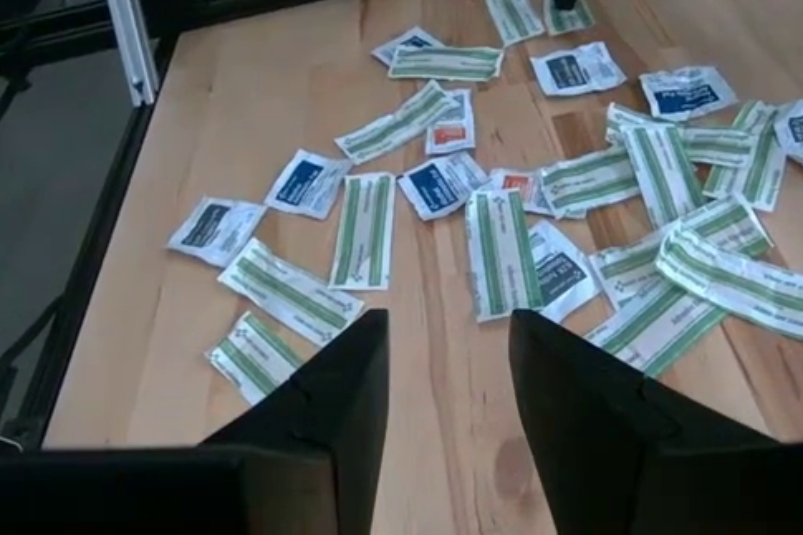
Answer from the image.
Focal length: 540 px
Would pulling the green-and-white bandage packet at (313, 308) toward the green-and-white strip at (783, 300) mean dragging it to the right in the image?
yes
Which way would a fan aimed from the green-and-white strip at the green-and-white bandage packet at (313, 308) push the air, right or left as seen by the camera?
left
